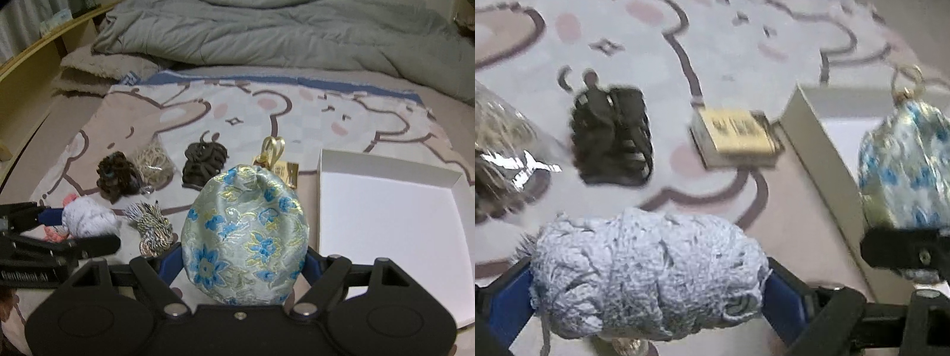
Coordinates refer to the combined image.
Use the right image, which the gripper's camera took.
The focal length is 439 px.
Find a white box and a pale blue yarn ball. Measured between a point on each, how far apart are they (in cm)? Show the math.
White box: pixel (820, 140), depth ≈ 38.2 cm
Pale blue yarn ball: pixel (643, 263), depth ≈ 12.3 cm
Difference in the image plane ≈ 16.7 cm
Depth difference = 38.2 − 12.3 = 25.9 cm
Distance = √(difference in the image plane² + depth difference²) = √(16.7² + 25.9²) = 30.8 cm
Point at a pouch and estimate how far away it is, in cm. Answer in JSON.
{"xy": [919, 169], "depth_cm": 18.3}
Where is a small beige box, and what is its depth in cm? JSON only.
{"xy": [734, 137], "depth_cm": 37.4}
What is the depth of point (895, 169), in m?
0.18
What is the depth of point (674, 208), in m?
0.34
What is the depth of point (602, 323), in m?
0.12
